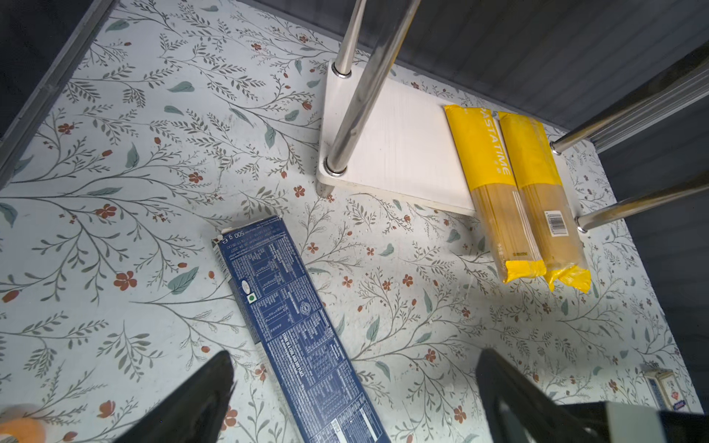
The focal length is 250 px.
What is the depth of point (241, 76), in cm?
38.8
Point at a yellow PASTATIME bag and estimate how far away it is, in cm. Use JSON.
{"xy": [473, 128], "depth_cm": 39.9}
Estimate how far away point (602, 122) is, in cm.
44.1
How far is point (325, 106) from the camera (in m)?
0.341
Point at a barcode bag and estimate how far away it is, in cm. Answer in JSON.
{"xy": [537, 177], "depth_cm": 40.7}
